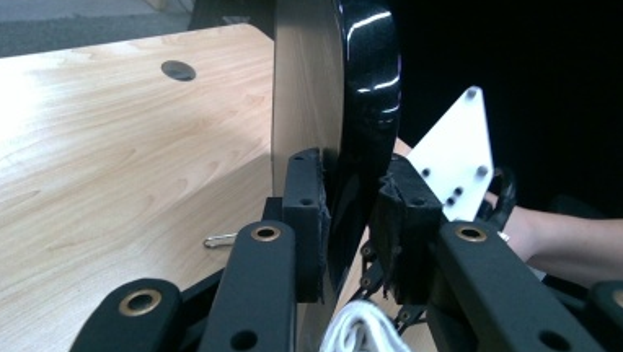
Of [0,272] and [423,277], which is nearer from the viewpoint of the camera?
[423,277]

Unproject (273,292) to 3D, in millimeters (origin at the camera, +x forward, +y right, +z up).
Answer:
(58, -6, -19)

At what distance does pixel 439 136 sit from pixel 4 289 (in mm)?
321

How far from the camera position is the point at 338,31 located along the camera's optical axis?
3.15 inches

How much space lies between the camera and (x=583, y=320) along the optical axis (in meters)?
0.062

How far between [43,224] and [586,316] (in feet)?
1.191

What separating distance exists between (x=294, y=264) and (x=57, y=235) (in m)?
0.314

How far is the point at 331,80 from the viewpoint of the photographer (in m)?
0.089

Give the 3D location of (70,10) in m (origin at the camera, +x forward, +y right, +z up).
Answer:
(1.540, -1.061, 0.730)

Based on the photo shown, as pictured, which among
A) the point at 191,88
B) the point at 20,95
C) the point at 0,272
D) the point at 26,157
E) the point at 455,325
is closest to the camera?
the point at 455,325

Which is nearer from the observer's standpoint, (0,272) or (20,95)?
(0,272)

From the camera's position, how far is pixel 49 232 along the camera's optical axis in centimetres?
29.5

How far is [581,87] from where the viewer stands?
2.298 ft

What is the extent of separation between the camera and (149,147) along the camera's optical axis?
398 mm

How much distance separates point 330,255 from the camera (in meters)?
0.103

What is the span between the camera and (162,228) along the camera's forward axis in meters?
0.339

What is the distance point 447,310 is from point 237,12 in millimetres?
1619

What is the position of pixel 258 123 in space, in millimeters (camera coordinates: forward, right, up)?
(508, -76, 76)

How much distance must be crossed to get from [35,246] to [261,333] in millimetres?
319

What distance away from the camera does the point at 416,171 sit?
9.6cm

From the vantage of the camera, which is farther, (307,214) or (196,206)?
(196,206)

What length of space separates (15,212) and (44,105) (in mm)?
142

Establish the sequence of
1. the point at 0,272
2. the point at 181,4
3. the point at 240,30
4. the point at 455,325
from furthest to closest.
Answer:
the point at 181,4, the point at 240,30, the point at 0,272, the point at 455,325
